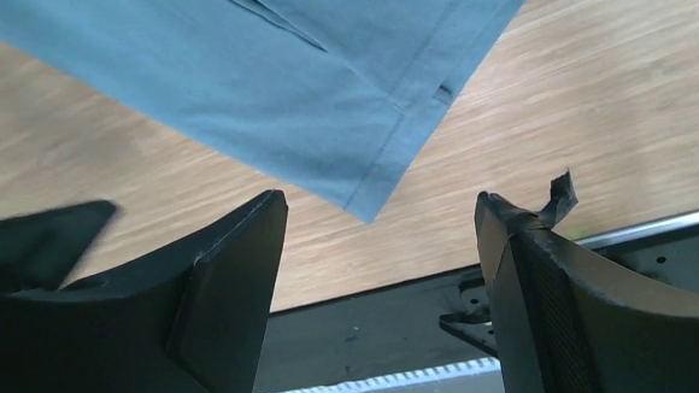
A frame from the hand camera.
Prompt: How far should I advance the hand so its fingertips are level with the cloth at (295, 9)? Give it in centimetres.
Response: about 15.8 cm

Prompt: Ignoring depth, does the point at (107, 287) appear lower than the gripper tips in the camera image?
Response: yes

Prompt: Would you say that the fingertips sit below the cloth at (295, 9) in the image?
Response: yes

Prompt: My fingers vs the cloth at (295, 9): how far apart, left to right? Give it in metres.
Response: left by 0.052 m

